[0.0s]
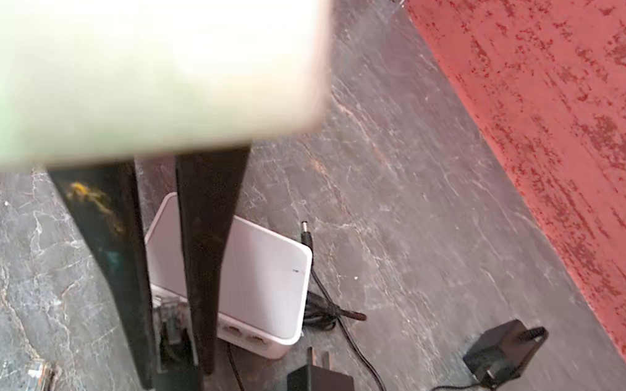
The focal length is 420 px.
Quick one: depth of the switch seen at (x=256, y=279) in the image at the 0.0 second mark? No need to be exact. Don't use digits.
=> Twenty-five centimetres
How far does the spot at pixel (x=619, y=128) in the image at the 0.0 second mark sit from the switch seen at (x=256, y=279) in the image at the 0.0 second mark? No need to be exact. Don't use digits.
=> Fifty-two centimetres
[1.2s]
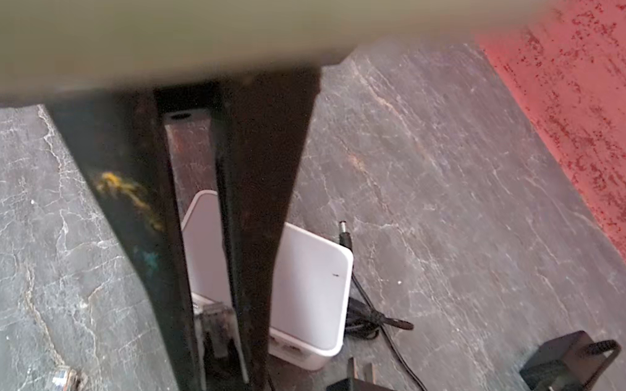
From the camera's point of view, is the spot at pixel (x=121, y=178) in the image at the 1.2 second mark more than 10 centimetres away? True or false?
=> False
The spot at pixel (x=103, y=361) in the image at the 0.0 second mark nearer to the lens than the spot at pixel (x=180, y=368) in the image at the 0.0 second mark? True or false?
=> False
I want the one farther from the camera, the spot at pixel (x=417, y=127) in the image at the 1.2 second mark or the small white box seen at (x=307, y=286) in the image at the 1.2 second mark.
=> The spot at pixel (x=417, y=127) in the image at the 1.2 second mark
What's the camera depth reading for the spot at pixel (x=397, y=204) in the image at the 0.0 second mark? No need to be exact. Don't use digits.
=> Forty-five centimetres
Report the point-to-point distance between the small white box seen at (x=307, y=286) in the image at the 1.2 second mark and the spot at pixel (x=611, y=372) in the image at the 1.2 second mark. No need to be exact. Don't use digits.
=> Thirty-two centimetres
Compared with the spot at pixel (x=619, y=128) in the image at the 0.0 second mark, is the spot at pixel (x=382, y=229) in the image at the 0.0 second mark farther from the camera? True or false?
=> False
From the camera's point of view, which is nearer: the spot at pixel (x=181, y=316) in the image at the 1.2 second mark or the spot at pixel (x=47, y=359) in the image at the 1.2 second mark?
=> The spot at pixel (x=181, y=316) in the image at the 1.2 second mark
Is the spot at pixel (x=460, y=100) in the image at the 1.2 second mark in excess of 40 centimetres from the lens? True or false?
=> True
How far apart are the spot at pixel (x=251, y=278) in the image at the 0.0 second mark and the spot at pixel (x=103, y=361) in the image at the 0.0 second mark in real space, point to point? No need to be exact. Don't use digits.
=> Nine centimetres
